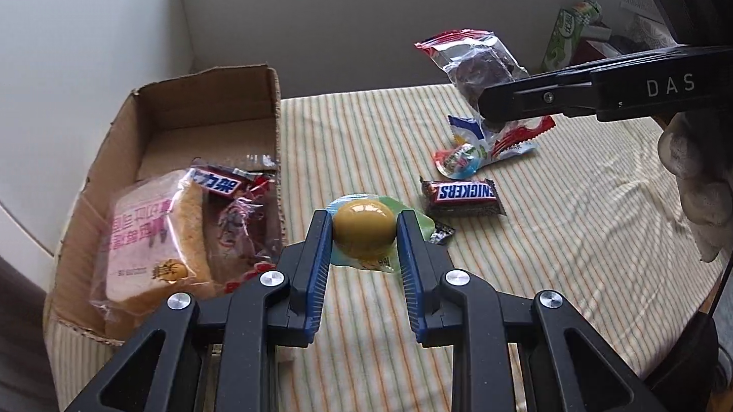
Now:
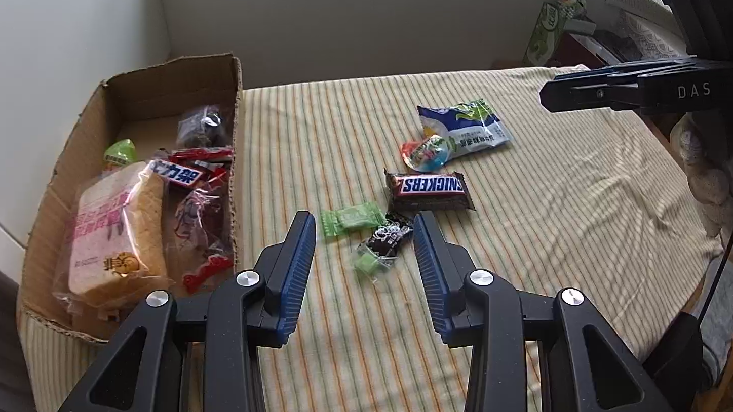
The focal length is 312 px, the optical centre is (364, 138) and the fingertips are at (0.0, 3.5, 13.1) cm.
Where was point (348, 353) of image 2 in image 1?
[390, 354]
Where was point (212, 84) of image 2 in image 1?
[247, 95]
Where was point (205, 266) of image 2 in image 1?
[249, 273]
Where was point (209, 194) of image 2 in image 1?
[252, 203]
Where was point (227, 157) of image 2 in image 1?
[267, 166]
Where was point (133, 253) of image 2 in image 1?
[180, 260]
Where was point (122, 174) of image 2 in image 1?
[160, 182]
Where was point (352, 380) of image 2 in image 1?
[395, 381]
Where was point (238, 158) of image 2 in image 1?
[281, 167]
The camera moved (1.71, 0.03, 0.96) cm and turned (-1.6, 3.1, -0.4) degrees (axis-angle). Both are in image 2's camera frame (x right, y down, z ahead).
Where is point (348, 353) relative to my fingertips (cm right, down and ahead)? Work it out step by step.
Same point in image 1: (390, 354)
Lens distortion: too large to triangulate
Depth by eye ≈ 16.1 cm
Right of the camera ≈ -1.0 cm
Down from the camera ≈ 13.4 cm
Offset = (right, down, depth) - fingertips = (-1.0, 13.4, 16.1) - (0.0, 3.5, 13.1) = (-1.0, 9.9, 3.0) cm
Would closing now pinch that exact spot? no
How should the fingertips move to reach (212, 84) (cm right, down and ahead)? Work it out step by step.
Same point in image 1: (247, 95)
Lens distortion: too large to triangulate
Depth by eye ≈ 28.9 cm
Right of the camera ≈ -15.6 cm
Down from the camera ≈ -5.5 cm
Offset = (right, down, depth) - fingertips = (-15.6, -5.5, 28.9) - (0.0, 3.5, 13.1) = (-15.6, -9.0, 15.8) cm
Would closing now pinch that exact spot? no
